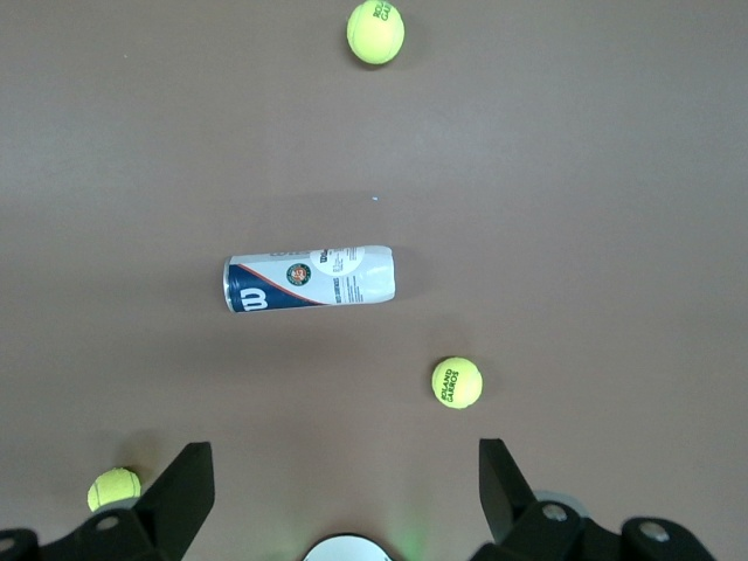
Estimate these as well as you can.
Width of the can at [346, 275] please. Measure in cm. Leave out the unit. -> 6.9
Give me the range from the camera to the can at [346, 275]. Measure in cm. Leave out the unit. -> 55.6
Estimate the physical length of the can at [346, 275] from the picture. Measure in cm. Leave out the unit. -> 21.0
